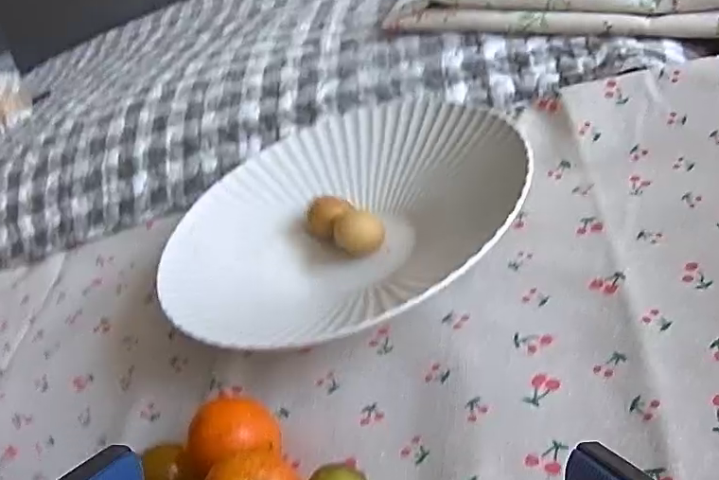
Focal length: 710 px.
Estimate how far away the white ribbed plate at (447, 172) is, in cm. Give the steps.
Actual size ≈ 21.2 cm
Opposite edges: (168, 317), (520, 132)
Size in the image = √((520 - 168)² + (317 - 132)²) = 398 px
Depth = focal length × actual size / size in the image = 710 × 21.2 / 398 = 37.8 cm
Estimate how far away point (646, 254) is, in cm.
32.5
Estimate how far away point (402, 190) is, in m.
0.423
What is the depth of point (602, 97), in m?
0.410
